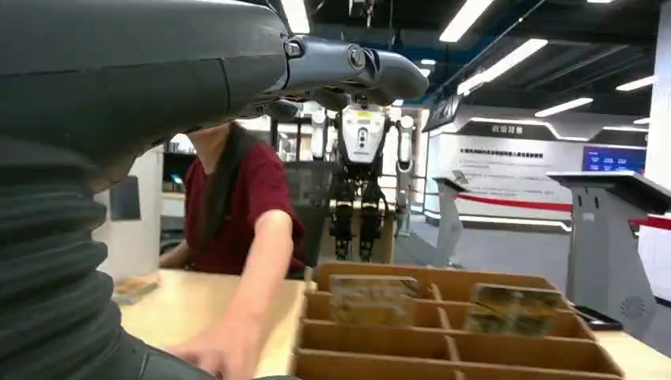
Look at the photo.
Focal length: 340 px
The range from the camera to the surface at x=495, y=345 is one hundred ninety-two millimetres.
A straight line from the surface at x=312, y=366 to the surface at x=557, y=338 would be one hundred forty millimetres long.
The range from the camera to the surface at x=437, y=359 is one hundred ninety-one millimetres.
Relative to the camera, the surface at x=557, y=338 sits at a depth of one hundred ninety-three millimetres.
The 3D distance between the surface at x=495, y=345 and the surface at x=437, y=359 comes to thirty-four millimetres.
